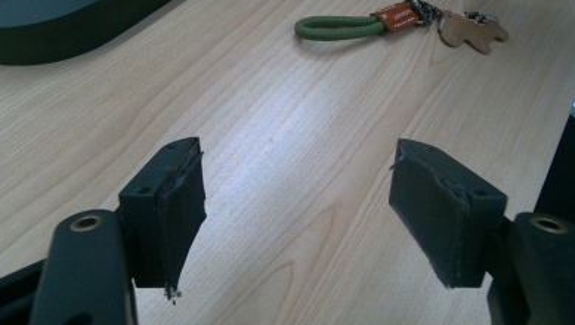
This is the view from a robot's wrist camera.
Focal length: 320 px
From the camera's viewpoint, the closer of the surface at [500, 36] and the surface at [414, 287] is the surface at [414, 287].
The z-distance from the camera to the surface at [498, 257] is 0.074 m.
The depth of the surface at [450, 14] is 0.263 m.
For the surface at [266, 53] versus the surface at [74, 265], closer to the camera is the surface at [74, 265].
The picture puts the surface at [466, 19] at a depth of 0.262 m.
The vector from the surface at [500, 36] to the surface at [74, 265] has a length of 0.317 m.
